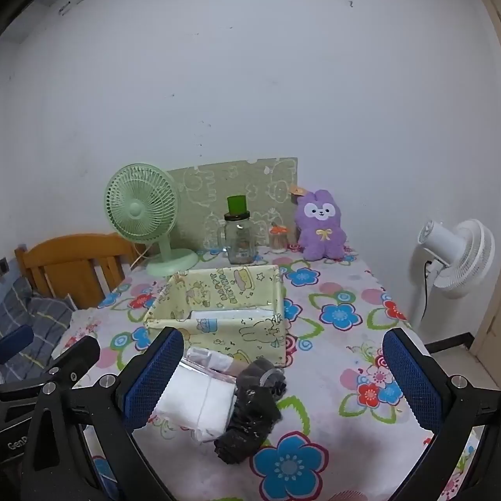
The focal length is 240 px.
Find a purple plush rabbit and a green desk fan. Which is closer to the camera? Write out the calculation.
Purple plush rabbit: at (318, 216), depth ≈ 66.8 cm
Green desk fan: at (142, 198), depth ≈ 49.7 cm
Compare the depths: 49.7 < 66.8
Closer: green desk fan
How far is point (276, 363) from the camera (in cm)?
32.6
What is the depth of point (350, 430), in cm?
22.7
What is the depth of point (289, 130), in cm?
66.2
